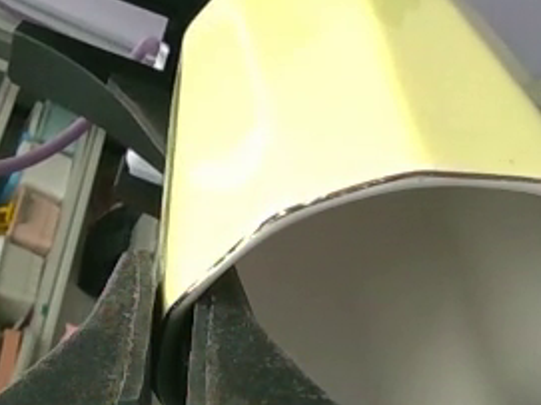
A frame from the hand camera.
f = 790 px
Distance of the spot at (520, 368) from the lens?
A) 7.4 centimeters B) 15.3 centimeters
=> B
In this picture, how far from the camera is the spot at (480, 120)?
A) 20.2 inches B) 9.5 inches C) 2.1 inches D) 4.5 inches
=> D
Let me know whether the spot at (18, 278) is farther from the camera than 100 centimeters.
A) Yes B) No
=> A
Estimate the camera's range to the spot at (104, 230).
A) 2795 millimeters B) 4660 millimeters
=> A
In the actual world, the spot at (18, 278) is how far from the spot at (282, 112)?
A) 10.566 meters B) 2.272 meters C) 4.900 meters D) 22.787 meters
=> B
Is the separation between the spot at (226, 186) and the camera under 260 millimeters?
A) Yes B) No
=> A
